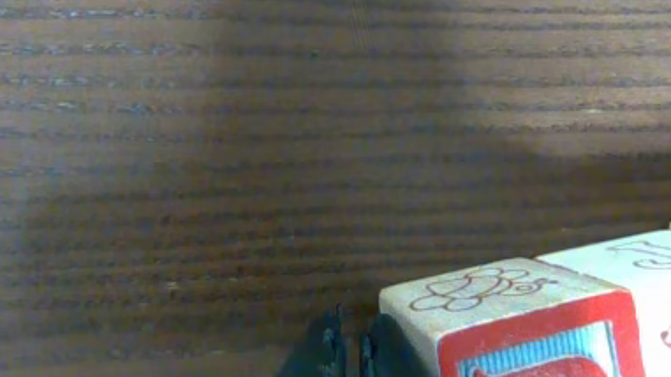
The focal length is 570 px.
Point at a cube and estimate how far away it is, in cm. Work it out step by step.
Location: (520, 326)
Endpoints: (421, 358), (640, 358)
Size in pixels = 640 - 421 = 219 px
True size: about 3.0 cm
Depth = focal length * true size / size in pixels = 570 * 3.0 / 219 = 7.8 cm
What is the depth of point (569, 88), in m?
0.112
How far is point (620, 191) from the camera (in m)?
0.113
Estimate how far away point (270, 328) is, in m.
0.098
